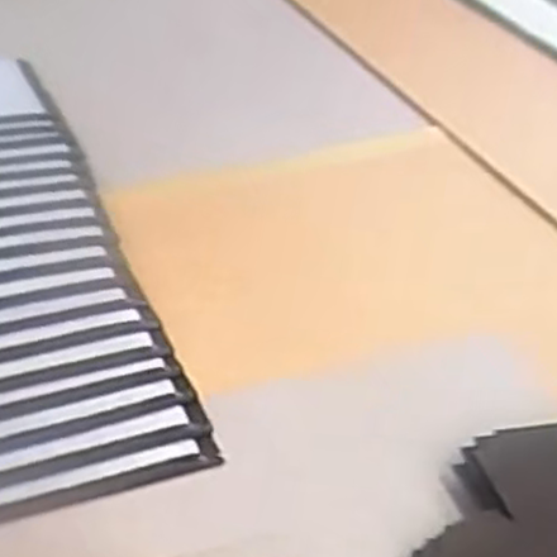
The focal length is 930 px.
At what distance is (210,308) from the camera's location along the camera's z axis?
2.339ft

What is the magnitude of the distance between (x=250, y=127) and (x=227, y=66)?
3.42 inches

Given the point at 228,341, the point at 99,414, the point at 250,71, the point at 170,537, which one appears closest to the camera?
the point at 170,537

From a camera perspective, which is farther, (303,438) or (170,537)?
(303,438)

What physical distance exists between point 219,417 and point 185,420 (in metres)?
0.018

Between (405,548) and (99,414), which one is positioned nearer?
(405,548)

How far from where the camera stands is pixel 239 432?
1.357 feet

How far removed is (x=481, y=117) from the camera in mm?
769

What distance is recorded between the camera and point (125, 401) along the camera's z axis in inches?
16.29

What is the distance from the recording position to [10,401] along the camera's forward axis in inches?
15.86

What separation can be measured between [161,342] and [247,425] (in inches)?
2.49

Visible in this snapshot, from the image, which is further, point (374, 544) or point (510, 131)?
point (510, 131)

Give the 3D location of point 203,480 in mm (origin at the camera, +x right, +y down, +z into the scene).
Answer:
(-32, 86, 388)

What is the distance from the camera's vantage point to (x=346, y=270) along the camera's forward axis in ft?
2.225

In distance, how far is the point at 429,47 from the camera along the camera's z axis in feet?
2.489

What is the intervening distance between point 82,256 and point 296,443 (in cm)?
16.5

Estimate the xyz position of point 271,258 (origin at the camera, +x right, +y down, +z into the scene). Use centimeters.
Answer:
(-0.5, -1.4, 68.0)

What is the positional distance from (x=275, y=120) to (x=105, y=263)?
23.65 inches

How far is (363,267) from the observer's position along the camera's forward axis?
675 mm

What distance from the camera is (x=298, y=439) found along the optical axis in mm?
409

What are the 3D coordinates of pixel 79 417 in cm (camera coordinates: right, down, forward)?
(-8.8, 6.1, 40.3)

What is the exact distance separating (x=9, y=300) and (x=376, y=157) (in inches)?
10.91

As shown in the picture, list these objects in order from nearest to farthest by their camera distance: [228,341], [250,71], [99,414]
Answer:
[99,414] → [228,341] → [250,71]
